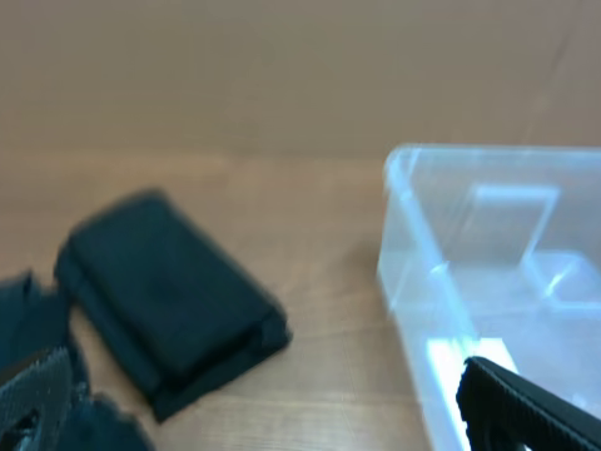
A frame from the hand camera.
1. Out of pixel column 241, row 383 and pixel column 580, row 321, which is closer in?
pixel column 241, row 383
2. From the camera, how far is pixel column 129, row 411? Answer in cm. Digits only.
32.0
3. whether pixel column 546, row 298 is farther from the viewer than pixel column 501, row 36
No.
